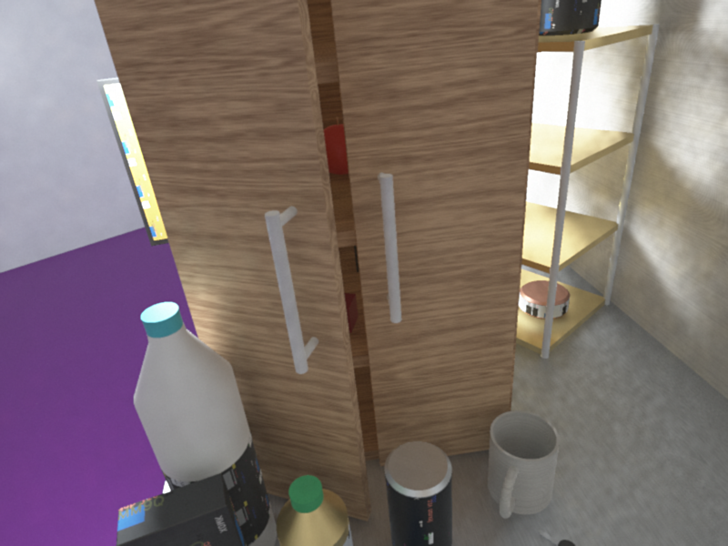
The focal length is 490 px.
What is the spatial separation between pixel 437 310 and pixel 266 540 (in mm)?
310

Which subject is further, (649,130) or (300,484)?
(649,130)

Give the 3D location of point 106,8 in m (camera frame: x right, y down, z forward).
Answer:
(-0.190, -0.195, 0.358)

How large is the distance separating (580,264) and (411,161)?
2.243ft

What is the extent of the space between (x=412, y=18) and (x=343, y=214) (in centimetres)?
20.4

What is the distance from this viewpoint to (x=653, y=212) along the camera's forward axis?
2.489 ft

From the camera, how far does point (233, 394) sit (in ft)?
1.46

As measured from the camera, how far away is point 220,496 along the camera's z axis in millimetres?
404

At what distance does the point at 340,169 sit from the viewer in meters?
0.63

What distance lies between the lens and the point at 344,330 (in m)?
0.44

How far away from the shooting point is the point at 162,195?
1.398 ft

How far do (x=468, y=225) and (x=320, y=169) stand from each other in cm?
17.9

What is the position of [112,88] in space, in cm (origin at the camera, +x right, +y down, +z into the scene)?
(-44.7, -32.8, 86.3)

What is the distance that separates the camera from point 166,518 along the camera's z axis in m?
0.39

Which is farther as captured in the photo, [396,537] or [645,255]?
[645,255]

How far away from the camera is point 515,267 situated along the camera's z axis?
50.5 cm

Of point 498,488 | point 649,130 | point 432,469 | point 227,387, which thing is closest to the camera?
point 227,387
